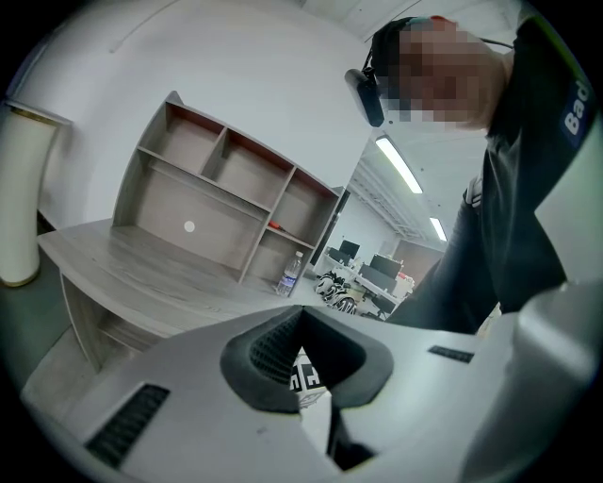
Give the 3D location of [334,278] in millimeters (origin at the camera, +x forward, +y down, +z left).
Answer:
(3308, 946, -804)

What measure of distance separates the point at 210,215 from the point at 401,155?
6.958 ft

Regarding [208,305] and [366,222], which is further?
[366,222]

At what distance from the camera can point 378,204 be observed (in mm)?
3780

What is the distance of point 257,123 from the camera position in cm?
52.9

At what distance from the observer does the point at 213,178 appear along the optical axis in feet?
1.741

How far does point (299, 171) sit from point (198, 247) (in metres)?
0.569

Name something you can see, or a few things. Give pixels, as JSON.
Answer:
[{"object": "water bottle", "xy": [289, 274]}]

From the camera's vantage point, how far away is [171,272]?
377 mm

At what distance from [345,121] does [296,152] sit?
390mm

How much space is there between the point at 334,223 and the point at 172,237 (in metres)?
3.598

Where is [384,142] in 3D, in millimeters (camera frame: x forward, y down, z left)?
(1376, -1165, -1004)

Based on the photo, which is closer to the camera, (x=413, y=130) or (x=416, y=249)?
(x=413, y=130)

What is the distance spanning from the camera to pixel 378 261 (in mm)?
2562

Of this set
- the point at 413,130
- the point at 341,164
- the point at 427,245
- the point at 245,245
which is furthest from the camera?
the point at 427,245

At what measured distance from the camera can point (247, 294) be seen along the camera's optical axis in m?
0.512

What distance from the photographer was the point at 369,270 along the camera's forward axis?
8.521ft

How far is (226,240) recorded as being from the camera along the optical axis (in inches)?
24.30
